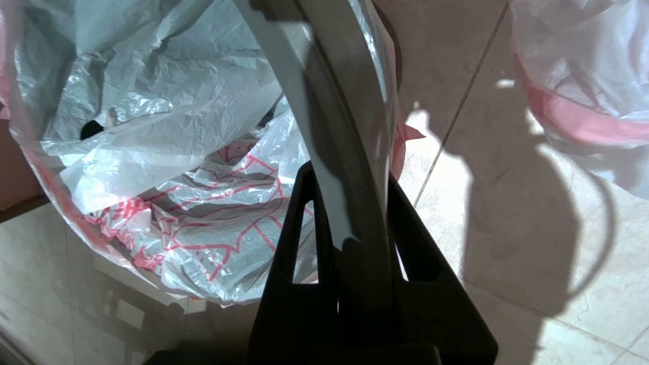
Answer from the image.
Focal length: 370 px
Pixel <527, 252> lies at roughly 0.442 m from the camera.
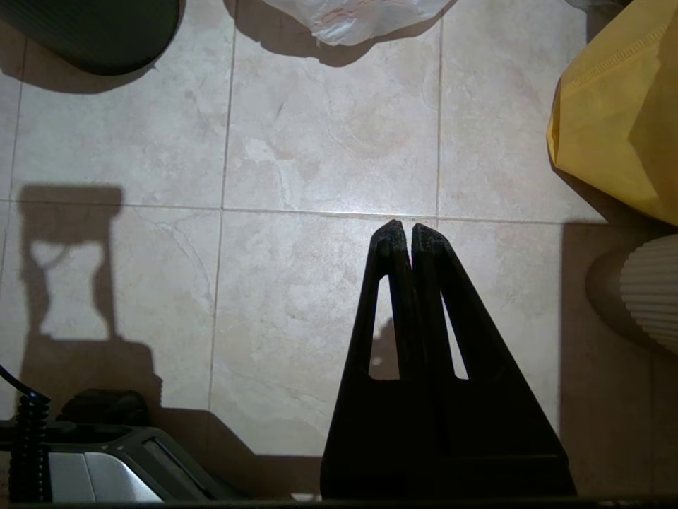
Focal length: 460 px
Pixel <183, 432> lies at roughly 0.635 m from the camera.
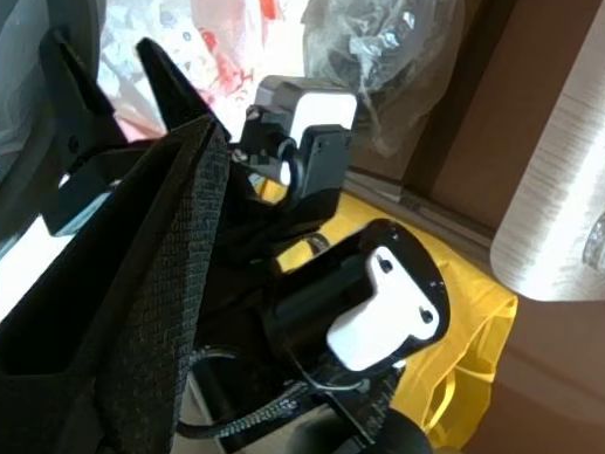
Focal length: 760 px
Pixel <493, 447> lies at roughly 1.112 m from the camera.
